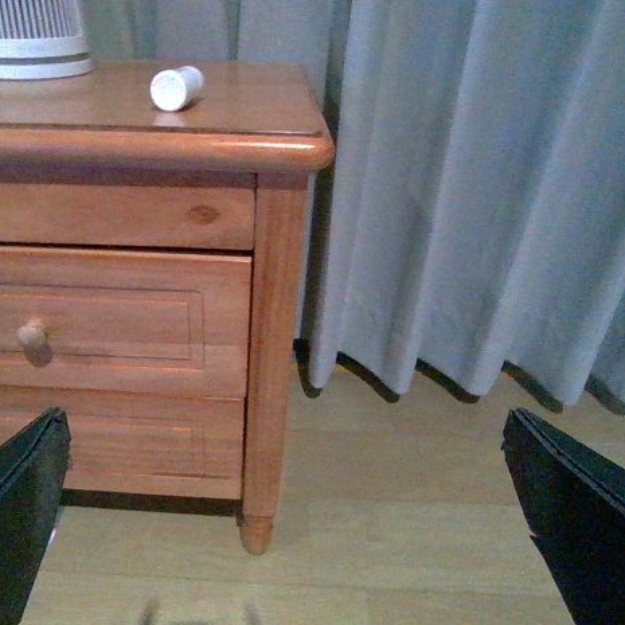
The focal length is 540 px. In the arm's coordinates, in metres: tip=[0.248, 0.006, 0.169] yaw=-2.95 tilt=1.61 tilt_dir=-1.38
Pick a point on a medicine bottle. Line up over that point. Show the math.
Medicine bottle: pixel (175, 86)
Going straight down, the gripper lands: below the image
Error right in the image ≈ -0.059 m
Error up in the image ≈ 0.371 m
Image right, in the arm's axes = (cos(yaw), sin(yaw)) = (cos(-2.95), sin(-2.95)) = (-0.982, -0.190)
Image up, in the arm's axes = (-sin(yaw), cos(yaw)) = (0.190, -0.982)
Move = error right · image right + error up · image up = -0.059 · (-0.982, -0.190) + 0.371 · (0.190, -0.982) = (0.128, -0.353) m
Target = tip + move = (0.248, 0.006) + (0.128, -0.353) = (0.376, -0.347) m
Length of the move = √(0.128² + (-0.353)²) = 0.375 m
Already lined up (within 0.02 m)? 0.375 ≥ 0.02, so no
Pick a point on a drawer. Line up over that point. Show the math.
Drawer: pixel (39, 323)
Going straight down, the gripper lands: below the image
Error right in the image ≈ -0.191 m
Error up in the image ≈ 0.335 m
Image right, in the arm's axes = (cos(yaw), sin(yaw)) = (cos(-2.95), sin(-2.95)) = (-0.982, -0.190)
Image up, in the arm's axes = (-sin(yaw), cos(yaw)) = (0.190, -0.982)
Move = error right · image right + error up · image up = -0.191 · (-0.982, -0.190) + 0.335 · (0.190, -0.982) = (0.251, -0.293) m
Target = tip + move = (0.248, 0.006) + (0.251, -0.293) = (0.499, -0.287) m
Length of the move = √(0.251² + (-0.293)²) = 0.386 m
Already lined up (within 0.02 m)? 0.386 ≥ 0.02, so no
